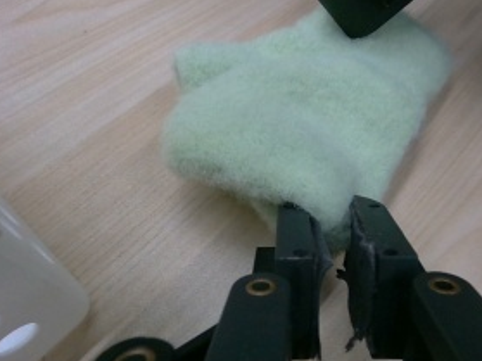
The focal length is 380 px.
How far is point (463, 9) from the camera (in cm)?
18.2
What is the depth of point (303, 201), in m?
0.089
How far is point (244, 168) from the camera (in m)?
0.090
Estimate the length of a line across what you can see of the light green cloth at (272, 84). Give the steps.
Real span ~ 7.0 cm
Edge pixels: (198, 45), (401, 154)
Span in the image = sqrt((401 - 198)**2 + (154 - 45)**2) = 230 px
